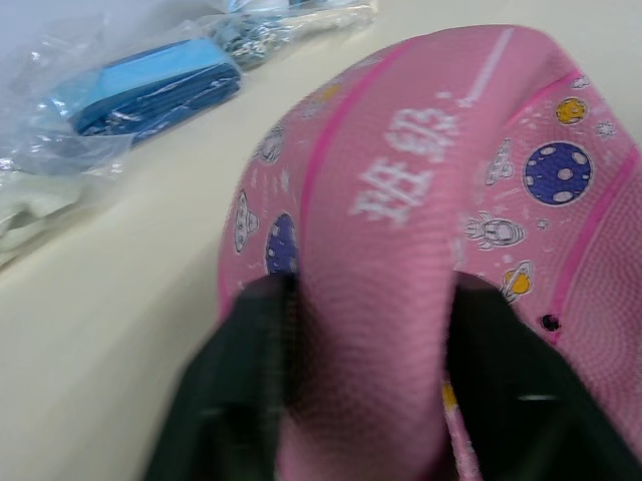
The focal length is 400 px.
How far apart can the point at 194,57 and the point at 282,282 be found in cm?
41.5

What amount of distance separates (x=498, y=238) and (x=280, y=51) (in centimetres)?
41.8

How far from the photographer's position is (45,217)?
0.942 feet

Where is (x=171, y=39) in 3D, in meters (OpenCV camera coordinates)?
(-0.176, -0.244, 0.463)

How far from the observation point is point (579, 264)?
5.63 inches

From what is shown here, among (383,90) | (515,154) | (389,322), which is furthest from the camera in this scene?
(515,154)

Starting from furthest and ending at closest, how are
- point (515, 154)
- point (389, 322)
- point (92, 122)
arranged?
point (92, 122) > point (515, 154) > point (389, 322)

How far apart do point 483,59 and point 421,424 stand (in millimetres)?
84

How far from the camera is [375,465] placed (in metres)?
0.07

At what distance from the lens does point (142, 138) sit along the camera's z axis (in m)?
0.39

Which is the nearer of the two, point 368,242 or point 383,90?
point 368,242

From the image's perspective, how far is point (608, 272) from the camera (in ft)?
0.45

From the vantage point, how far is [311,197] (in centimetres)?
8.0

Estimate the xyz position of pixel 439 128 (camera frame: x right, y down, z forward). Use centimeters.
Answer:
(2.4, -2.2, 7.5)

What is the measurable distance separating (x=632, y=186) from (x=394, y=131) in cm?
11.6

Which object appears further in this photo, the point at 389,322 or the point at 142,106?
the point at 142,106

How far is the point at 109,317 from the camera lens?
0.826 feet

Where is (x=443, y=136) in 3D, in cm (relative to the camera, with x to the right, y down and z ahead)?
(2.4, -2.0, 7.4)

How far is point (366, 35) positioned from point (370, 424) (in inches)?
19.21

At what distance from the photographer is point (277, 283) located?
3.21 inches

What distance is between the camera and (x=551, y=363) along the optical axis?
6.0 cm

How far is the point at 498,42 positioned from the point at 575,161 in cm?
6.9

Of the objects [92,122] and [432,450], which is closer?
[432,450]
